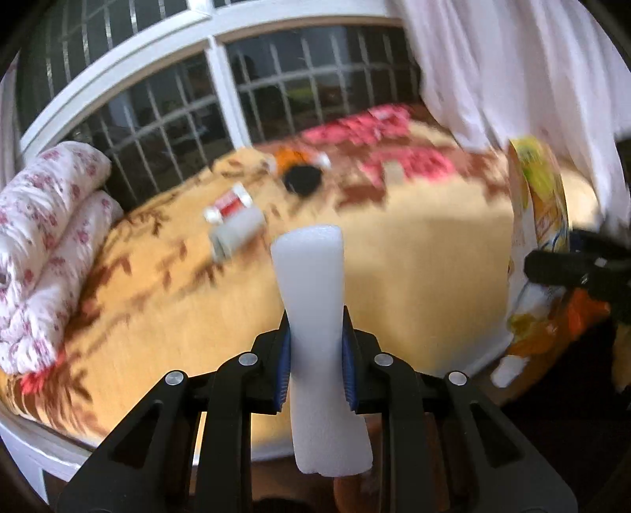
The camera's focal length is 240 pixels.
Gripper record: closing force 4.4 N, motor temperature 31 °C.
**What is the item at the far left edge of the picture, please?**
It is a folded or rolled piece of white bedding with a pink floral pattern.

**Could you estimate how far the orange wrapper at (294, 158) is from the camera? [m]**
0.413 m

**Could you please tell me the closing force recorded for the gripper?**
The recorded closing force is 4.4 N.

**When you look at this photo, can you tell me which of the two, the floral blanket at (414, 245) or the spot at pixel (413, 64), is positioned farther away from the camera that took it?**
The spot at pixel (413, 64)

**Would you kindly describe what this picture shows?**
A black two-fingered gripper holds a white object in front of a bed with a yellow floral cover, where a few small items lie near folded bedding, with a colourful packet held at the right and a barred window behind.

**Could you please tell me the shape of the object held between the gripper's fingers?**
It is long and roughly cylindrical, like a slim rod.

